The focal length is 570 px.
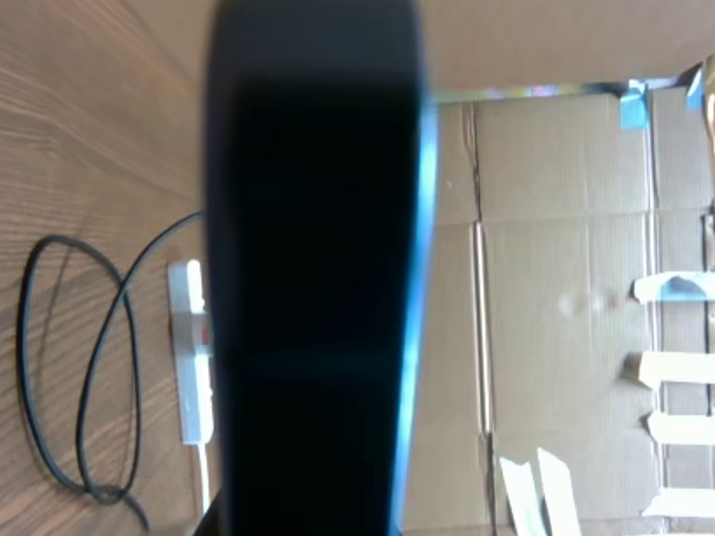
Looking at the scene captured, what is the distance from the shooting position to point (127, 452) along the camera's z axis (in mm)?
459

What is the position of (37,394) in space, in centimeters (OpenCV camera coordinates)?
(-19.4, 7.7, 32.8)

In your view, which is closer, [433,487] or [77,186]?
[77,186]

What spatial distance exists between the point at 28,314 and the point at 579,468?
1.016 m

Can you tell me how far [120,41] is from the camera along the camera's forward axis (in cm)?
51.0

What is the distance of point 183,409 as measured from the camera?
2.036 ft

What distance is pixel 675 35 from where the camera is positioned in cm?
80.4

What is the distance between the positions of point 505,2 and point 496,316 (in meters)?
0.562

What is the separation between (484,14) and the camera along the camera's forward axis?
0.685 meters

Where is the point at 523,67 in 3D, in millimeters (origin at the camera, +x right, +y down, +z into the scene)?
(249, -305, 890)

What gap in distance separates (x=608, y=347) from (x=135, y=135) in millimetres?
889

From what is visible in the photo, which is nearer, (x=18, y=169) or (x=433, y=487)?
(x=18, y=169)

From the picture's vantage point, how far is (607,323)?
1059 mm

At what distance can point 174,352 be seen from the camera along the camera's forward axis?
61.4 cm

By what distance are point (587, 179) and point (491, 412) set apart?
17.83 inches

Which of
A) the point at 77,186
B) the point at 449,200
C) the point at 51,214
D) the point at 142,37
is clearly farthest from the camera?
the point at 449,200

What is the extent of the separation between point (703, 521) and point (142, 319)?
1080 millimetres

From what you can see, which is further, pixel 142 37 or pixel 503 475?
pixel 503 475

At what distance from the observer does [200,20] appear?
0.605m

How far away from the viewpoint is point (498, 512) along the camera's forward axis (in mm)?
1070

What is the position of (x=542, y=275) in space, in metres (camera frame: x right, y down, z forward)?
(0.329, 0.015, 1.055)

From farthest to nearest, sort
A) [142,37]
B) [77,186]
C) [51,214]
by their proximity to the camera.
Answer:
[142,37] > [77,186] > [51,214]

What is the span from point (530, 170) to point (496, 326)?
28.6 cm
